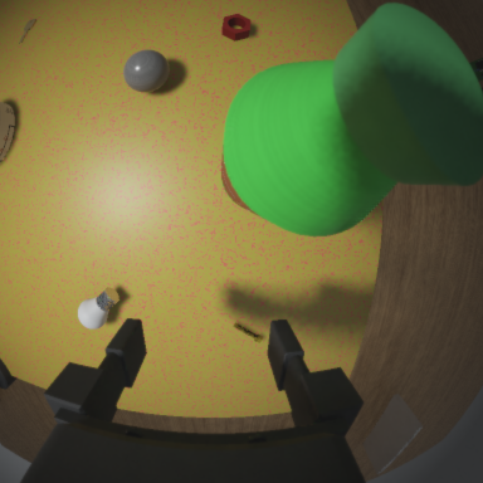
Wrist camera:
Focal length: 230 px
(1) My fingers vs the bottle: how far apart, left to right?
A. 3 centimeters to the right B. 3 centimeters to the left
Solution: A
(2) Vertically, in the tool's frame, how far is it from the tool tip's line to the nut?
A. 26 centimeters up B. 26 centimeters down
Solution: A
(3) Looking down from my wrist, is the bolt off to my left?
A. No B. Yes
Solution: A
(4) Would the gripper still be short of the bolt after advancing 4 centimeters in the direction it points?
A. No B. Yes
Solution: B
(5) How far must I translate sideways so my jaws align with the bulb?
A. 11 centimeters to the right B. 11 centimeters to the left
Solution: B
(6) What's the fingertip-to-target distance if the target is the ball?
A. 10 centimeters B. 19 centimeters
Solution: B
